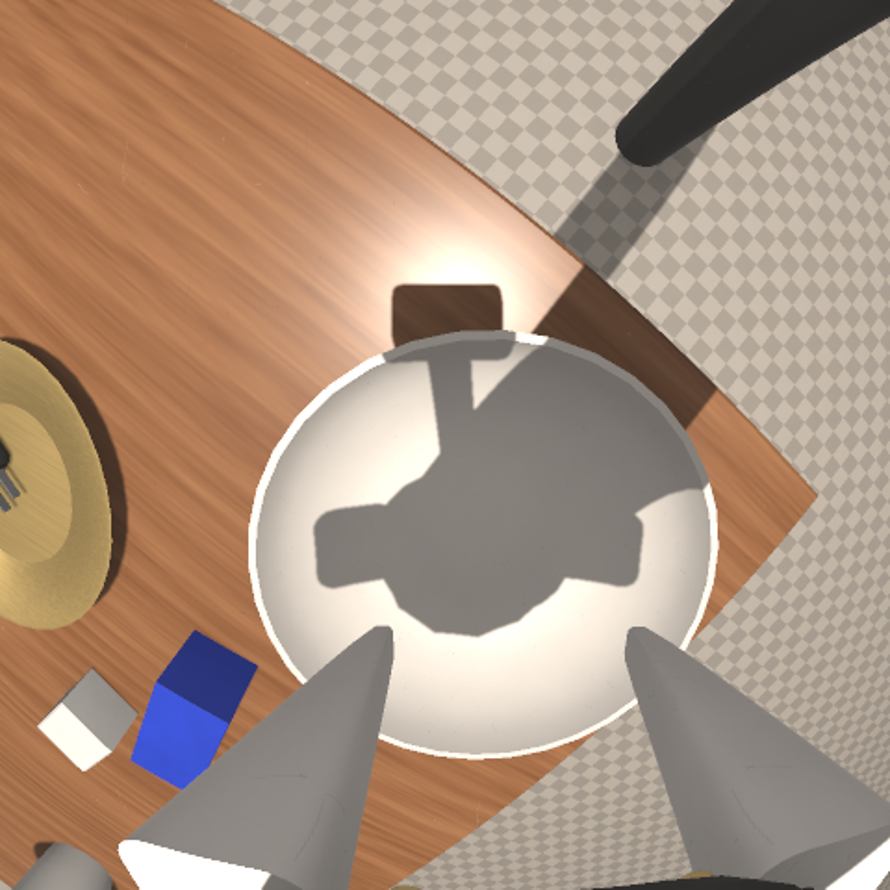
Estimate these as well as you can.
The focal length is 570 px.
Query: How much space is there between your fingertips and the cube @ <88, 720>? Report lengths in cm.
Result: The gap is 25.6 cm.
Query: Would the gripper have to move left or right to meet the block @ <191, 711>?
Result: Easy: left.
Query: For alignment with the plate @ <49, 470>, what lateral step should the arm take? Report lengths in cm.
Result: Around 22.4 cm left.
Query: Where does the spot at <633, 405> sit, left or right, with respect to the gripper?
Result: Should be right.
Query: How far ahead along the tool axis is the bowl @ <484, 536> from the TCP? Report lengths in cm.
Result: Approximately 10.2 cm.
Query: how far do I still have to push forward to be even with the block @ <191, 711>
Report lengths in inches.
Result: That'd be 2.0 in.
